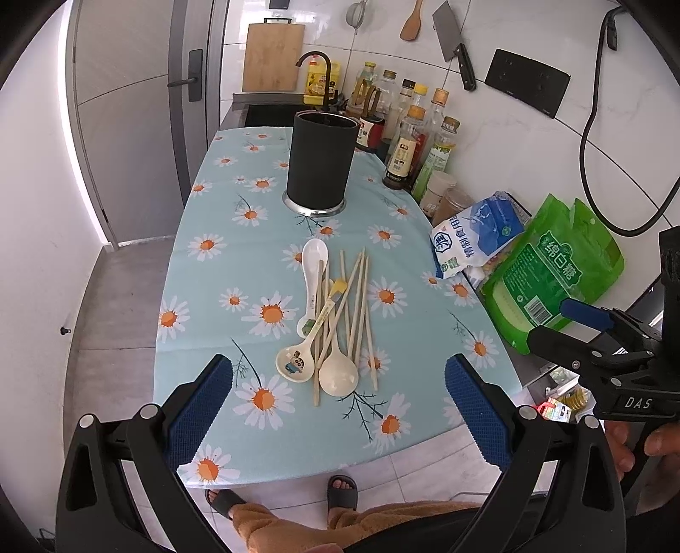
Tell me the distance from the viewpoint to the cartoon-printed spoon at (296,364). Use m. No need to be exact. ~0.27 metres.
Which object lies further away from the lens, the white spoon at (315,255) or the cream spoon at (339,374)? The white spoon.
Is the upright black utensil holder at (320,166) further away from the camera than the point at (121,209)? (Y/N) N.
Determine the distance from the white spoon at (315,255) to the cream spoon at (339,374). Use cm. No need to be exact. ~17 centimetres.
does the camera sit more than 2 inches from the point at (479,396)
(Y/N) Y.
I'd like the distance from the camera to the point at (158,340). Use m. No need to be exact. ~0.25 metres.
